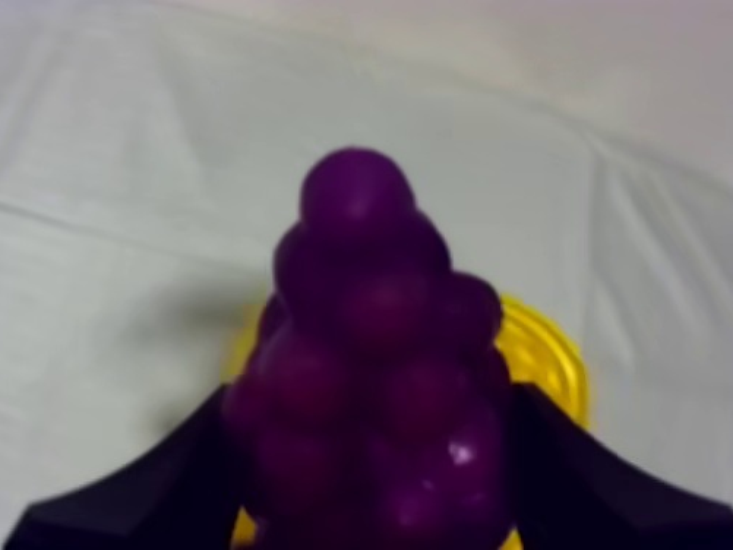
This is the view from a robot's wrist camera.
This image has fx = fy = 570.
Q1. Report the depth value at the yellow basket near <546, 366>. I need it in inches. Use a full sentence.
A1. The camera is separated from the yellow basket near <546, 366> by 11.1 inches.

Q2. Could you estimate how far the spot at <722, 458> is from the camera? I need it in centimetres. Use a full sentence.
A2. Relative to the camera, the spot at <722, 458> sits at a depth of 37.9 centimetres.

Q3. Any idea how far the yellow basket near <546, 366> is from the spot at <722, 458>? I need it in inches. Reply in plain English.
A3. Straight-line distance, the yellow basket near <546, 366> to the spot at <722, 458>: 9.5 inches.

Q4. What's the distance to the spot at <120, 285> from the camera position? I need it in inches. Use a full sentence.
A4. The distance from the camera to the spot at <120, 285> is 13.3 inches.

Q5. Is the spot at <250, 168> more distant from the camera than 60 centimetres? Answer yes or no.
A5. No

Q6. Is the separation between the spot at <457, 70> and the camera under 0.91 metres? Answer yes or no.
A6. Yes

